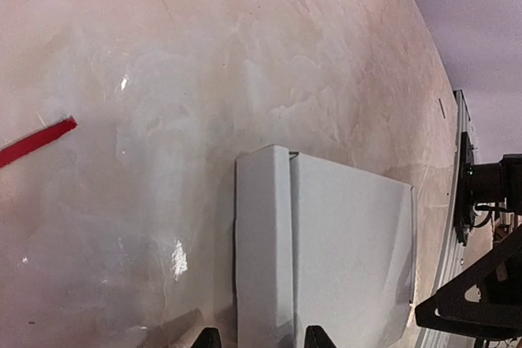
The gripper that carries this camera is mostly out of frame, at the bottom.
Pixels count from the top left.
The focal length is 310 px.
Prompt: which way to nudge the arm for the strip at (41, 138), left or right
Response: left

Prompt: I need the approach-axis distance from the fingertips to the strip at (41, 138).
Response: 1.1 cm

